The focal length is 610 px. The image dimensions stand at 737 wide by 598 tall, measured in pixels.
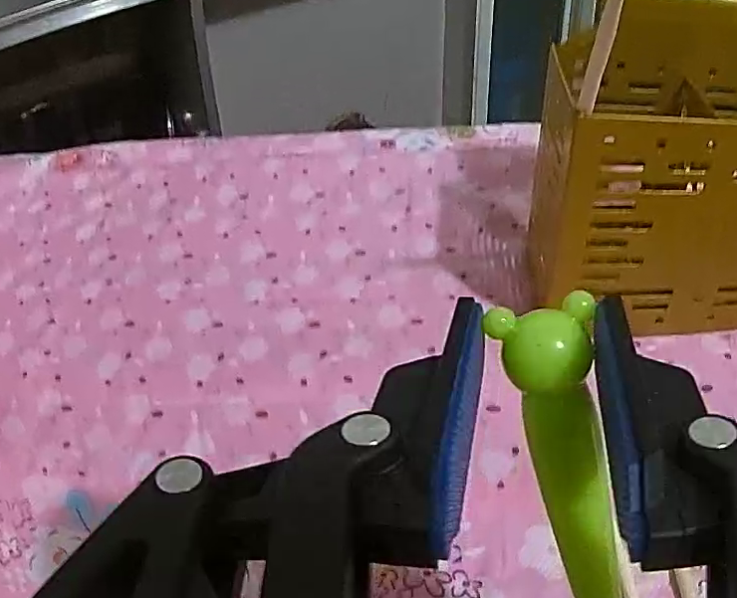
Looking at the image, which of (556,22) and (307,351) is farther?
(556,22)

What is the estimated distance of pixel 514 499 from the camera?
0.24 meters

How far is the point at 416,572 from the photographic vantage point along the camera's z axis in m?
0.23

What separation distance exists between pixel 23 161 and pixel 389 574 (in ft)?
1.38

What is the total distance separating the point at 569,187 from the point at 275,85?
0.96 meters

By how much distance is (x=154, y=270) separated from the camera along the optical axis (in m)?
0.36

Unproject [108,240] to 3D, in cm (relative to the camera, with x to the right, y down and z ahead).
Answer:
(-17.5, -3.0, 38.3)

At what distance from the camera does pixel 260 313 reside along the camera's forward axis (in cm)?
32.9

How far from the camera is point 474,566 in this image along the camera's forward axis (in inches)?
8.90

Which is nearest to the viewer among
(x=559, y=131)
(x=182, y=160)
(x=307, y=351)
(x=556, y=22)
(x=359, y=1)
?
(x=559, y=131)

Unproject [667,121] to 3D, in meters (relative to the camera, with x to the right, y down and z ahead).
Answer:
(0.116, -0.068, 0.212)

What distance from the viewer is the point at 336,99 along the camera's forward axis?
1198mm

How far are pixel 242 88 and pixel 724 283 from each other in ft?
3.15

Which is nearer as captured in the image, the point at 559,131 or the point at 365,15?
the point at 559,131

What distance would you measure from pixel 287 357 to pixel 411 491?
236 mm

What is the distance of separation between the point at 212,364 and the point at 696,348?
0.806 ft

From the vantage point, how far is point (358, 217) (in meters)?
0.38

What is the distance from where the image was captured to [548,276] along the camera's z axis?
286mm

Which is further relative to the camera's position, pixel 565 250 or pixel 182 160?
pixel 182 160

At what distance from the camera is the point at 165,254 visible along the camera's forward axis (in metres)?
0.37

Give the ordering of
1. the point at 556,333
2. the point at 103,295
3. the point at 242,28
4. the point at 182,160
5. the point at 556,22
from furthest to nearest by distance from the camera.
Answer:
the point at 556,22 → the point at 242,28 → the point at 182,160 → the point at 103,295 → the point at 556,333

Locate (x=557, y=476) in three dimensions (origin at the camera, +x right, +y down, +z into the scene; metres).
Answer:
(0.036, 0.037, 0.117)

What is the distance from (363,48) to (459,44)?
23.6cm
